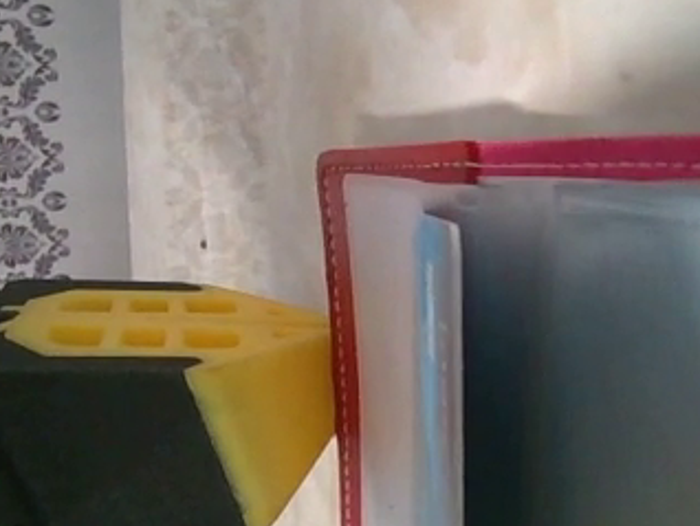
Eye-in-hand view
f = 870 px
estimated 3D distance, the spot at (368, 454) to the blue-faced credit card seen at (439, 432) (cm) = 5.9
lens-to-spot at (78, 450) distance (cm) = 14.5
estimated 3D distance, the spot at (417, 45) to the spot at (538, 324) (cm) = 5.5
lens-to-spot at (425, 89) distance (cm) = 13.6
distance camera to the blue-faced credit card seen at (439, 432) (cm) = 9.5
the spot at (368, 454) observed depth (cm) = 15.1
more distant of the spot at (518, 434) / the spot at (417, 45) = spot at (417, 45)
